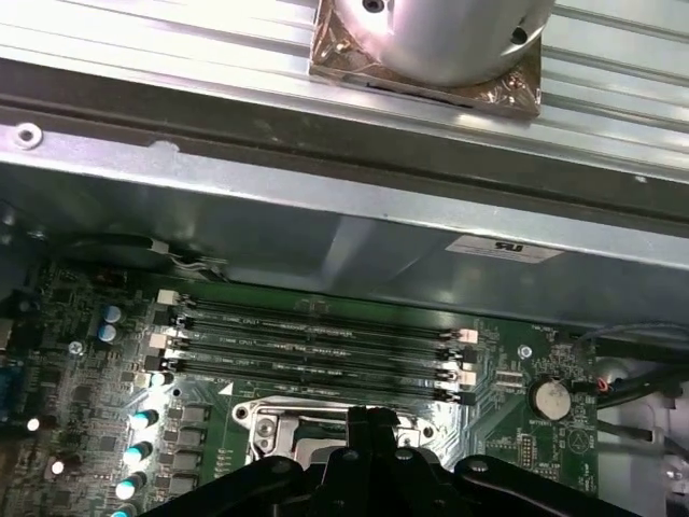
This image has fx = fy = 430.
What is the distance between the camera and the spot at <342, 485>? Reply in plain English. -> From the lens, the spot at <342, 485> is about 9.7 centimeters away.
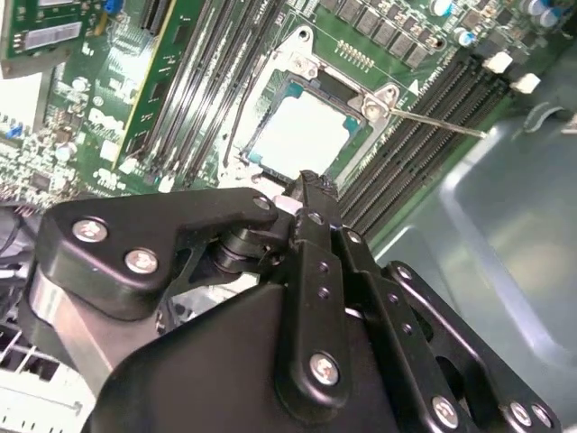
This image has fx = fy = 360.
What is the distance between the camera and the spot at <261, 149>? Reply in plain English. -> From the lens, the spot at <261, 149> is about 20.8 centimeters away.
